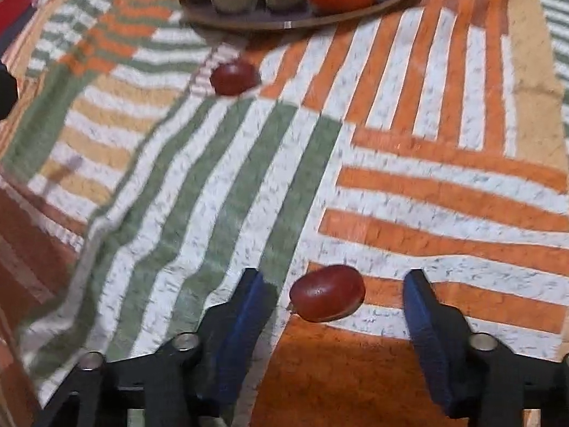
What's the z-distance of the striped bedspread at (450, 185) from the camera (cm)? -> about 14.5cm
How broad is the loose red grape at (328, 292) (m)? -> about 0.028m
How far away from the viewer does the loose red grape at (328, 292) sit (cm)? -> about 11.6cm
